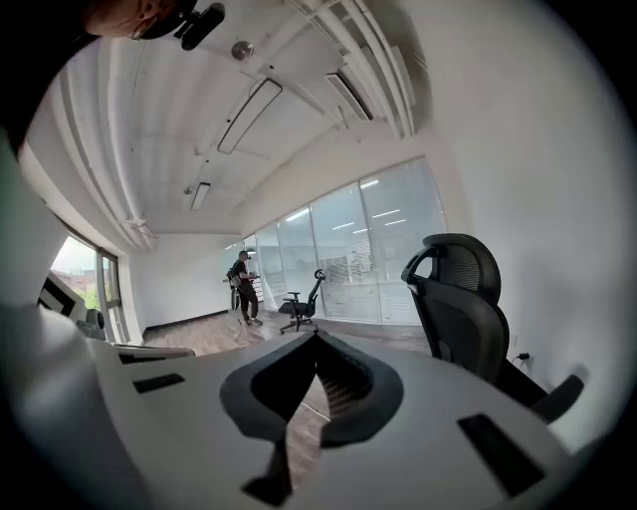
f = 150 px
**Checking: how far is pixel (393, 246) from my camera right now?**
I'd estimate 208.9 cm.

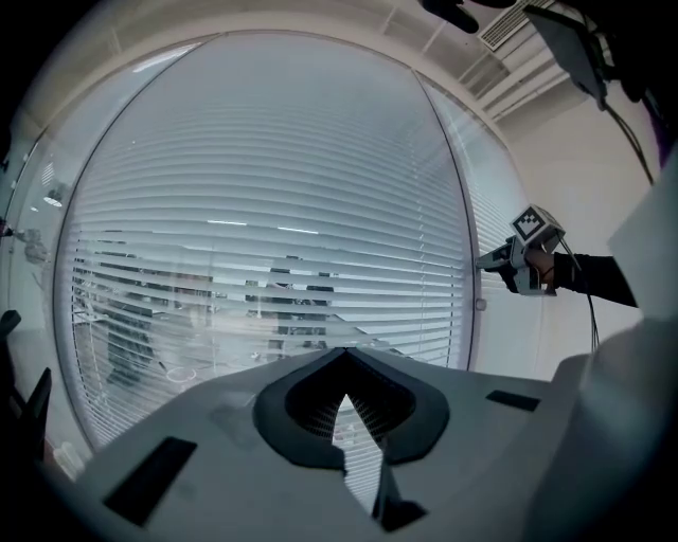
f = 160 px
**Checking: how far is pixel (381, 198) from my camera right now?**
I'd estimate 27.9 cm.

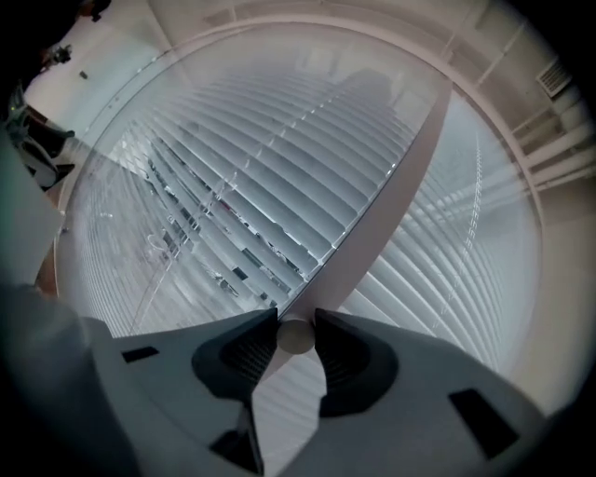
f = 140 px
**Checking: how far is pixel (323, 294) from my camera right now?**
I'd estimate 11.9 cm.

